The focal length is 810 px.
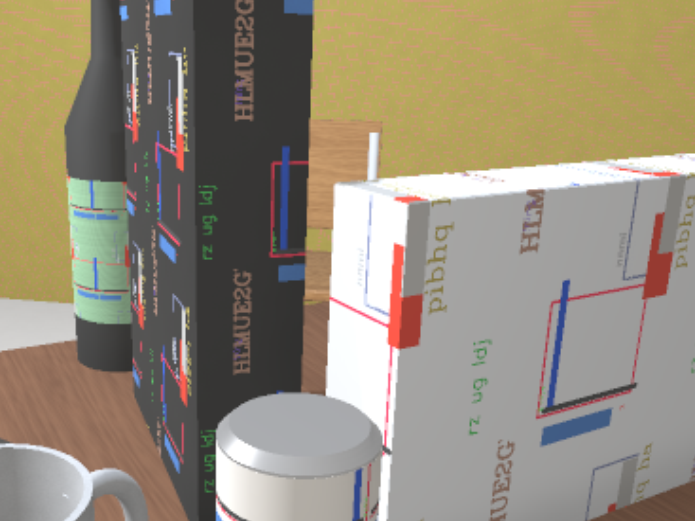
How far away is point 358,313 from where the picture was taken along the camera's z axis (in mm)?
366

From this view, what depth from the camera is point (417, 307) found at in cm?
34.6

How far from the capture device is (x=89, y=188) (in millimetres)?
581

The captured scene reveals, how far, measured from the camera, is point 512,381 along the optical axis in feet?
1.285

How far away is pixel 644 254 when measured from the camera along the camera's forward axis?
425 mm

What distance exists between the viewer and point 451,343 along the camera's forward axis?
362 millimetres

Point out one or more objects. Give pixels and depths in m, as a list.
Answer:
- box (548,341): 0.399 m

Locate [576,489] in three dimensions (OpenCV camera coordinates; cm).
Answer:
(12.1, 12.3, 44.3)

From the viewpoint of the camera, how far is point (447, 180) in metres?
0.385

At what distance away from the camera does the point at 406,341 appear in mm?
346

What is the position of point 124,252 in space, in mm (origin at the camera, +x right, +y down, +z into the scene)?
(-168, -6, 594)
